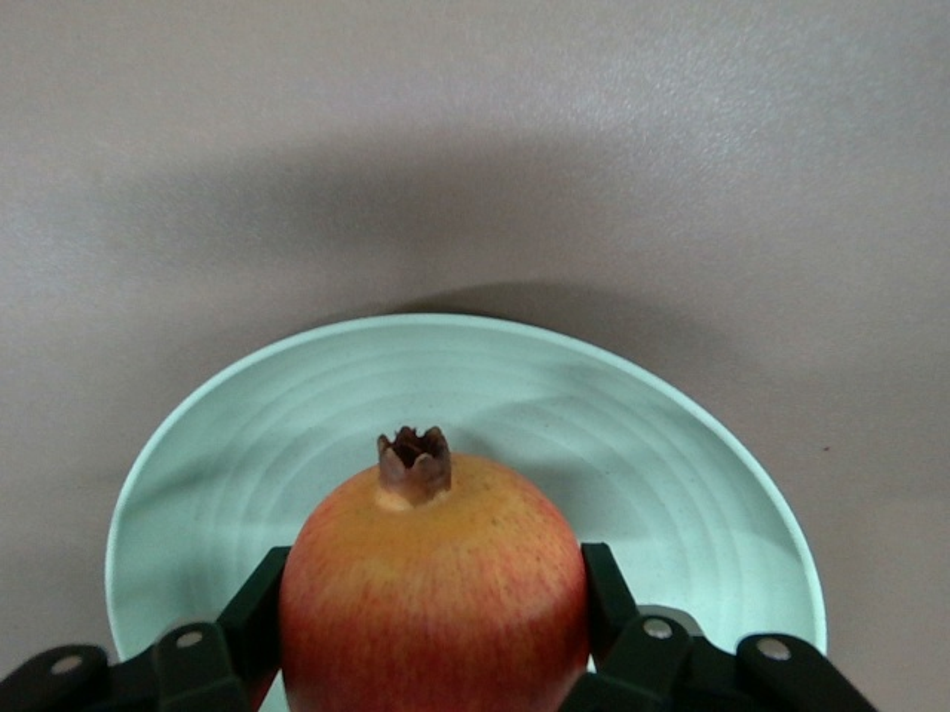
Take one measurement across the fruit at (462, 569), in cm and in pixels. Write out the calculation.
Real size ≈ 6.6 cm
Endpoints: (285, 569), (584, 569)
Size in pixels = 584 - 285 = 299 px
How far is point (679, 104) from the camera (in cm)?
15.1
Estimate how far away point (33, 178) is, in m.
0.18
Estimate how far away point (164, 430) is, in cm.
17.3
